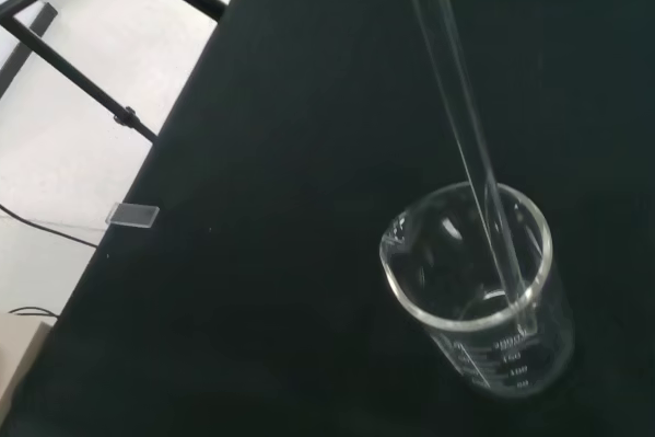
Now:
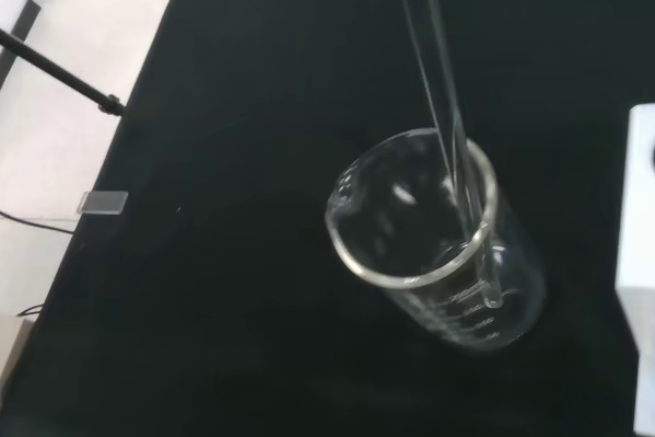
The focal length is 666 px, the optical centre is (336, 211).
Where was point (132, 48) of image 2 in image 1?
[147, 62]
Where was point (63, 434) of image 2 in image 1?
out of view
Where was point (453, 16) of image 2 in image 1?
[495, 74]
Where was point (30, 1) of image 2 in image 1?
[48, 5]
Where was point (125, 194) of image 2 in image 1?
[156, 209]
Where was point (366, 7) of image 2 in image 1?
[410, 55]
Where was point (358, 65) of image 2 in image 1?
[398, 109]
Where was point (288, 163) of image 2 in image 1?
[322, 196]
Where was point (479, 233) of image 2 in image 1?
[531, 290]
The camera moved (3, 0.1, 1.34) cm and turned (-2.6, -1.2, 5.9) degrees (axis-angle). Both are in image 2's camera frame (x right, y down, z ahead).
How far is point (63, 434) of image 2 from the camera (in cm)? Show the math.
Match in image 1: out of view, so can't triangulate
Depth ≈ 42.2 cm
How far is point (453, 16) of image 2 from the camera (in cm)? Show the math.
Match in image 1: (495, 74)
Lens distortion: small
Without the rotation = (495, 74) rotated by (2.6, 1.2, -5.9) degrees = (495, 25)
Disparity in x = 495 - 453 = 42 px
Pixels from centre = 495 - 336 = 159 px
Depth = (focal length * move right - pixels from centre * move ahead) / disparity = (666 * 3 - 159 * 1.34) / 42 = (1998 - 213.06) / 42 = 1784.94 / 42 = 42.5 cm
